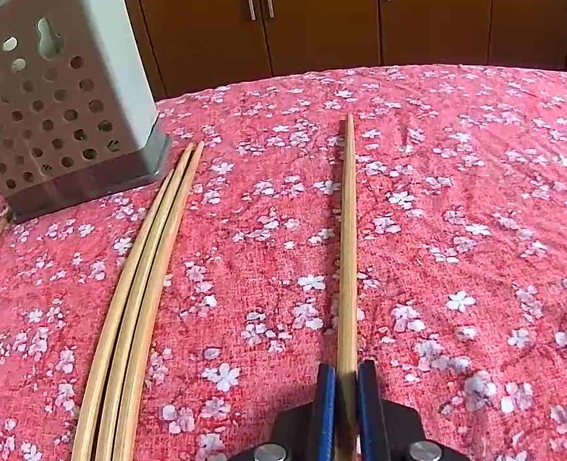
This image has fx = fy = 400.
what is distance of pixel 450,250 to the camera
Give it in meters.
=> 0.162m
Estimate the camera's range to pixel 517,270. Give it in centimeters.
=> 14.6cm
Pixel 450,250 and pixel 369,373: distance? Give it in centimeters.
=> 8.0cm
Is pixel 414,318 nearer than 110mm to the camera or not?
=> Nope
